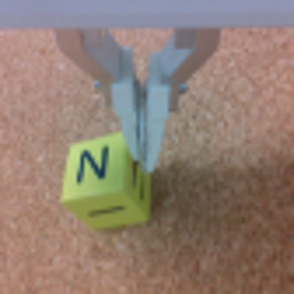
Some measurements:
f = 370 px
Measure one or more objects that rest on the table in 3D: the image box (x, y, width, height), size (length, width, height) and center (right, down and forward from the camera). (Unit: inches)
yellow letter cube: [63, 133, 87, 98]; [1.4, 1.4, 1.4]; [-0.8, 0.7, 7.7] in

